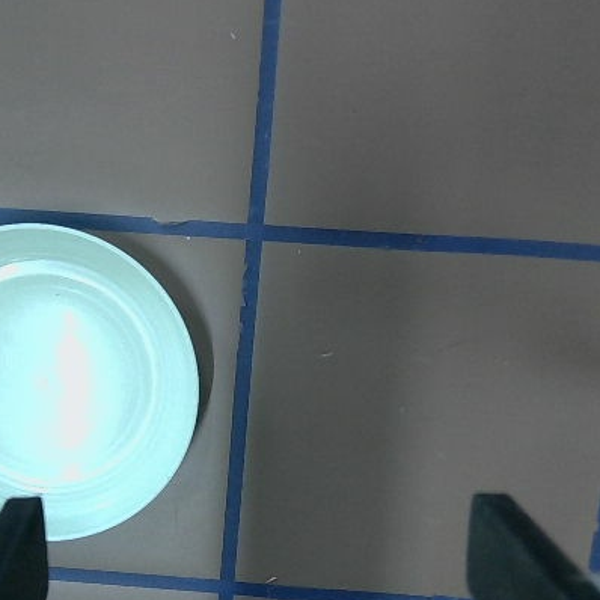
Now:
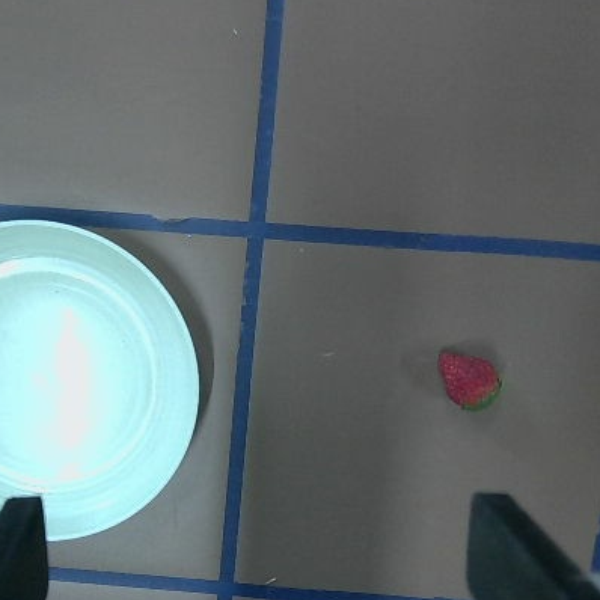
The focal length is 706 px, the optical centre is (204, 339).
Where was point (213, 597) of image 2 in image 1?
[214, 596]
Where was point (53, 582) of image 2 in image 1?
[54, 582]
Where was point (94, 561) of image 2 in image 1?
[95, 561]
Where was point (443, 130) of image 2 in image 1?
[440, 132]
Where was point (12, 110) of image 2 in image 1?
[13, 115]
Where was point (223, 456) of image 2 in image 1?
[223, 456]
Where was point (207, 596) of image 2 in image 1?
[208, 595]
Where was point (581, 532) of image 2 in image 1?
[579, 532]
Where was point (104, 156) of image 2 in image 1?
[104, 159]
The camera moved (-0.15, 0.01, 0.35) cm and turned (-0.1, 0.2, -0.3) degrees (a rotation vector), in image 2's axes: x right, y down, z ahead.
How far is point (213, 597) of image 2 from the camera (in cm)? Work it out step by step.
In image 1: (214, 596)
Lens distortion: small
With the camera's turn undone = (214, 596) rotated by (0.1, -0.2, 0.3) degrees = (210, 595)
Shift in x = 210 − 213 = -3 px, too small to triangulate
Depth ≈ 47.1 cm
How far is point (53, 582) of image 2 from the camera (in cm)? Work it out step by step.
In image 1: (54, 582)
Lens distortion: small
With the camera's turn undone = (54, 582) rotated by (0.1, -0.2, 0.3) degrees = (50, 580)
Shift in x = 50 − 53 = -3 px, too small to triangulate
Depth ≈ 47.5 cm
